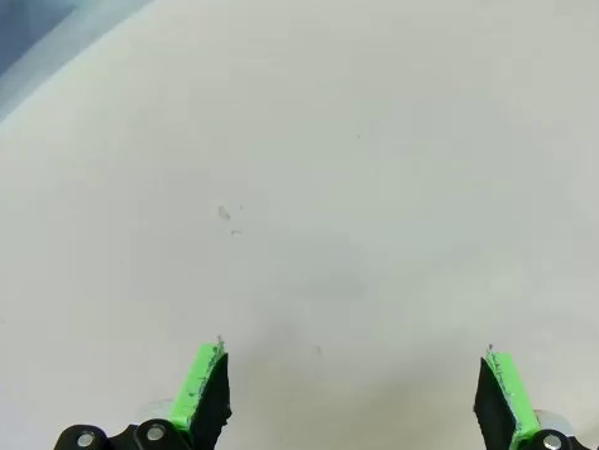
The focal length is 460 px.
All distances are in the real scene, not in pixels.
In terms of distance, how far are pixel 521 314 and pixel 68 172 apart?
29.7 cm

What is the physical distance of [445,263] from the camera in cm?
22.9

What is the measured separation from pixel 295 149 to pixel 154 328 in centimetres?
13.2

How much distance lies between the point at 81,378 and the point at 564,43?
0.37 m

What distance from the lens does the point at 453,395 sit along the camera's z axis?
21.8 centimetres

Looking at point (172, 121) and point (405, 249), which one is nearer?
point (405, 249)

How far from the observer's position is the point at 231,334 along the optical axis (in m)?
0.25

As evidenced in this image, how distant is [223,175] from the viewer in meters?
0.26

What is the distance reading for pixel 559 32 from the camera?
233mm

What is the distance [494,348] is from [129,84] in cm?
27.9

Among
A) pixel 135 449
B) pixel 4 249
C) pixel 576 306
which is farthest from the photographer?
pixel 4 249

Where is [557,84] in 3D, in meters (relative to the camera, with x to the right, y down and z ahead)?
(0.149, -0.085, 0.229)

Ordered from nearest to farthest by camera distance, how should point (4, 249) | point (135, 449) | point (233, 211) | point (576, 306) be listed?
point (135, 449)
point (576, 306)
point (233, 211)
point (4, 249)

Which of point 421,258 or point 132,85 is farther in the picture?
point 132,85

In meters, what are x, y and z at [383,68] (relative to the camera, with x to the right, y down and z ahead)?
(0.048, -0.091, 0.252)

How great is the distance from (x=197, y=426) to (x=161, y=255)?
0.17 metres

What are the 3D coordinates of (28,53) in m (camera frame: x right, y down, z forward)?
(-0.926, -0.586, 1.293)

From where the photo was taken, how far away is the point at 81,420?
0.26 meters

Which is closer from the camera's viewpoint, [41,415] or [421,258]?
[421,258]

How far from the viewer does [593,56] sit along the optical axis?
22.7cm

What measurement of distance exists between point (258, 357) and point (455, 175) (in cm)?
14.6

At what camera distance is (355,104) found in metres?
0.25

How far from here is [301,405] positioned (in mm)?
234
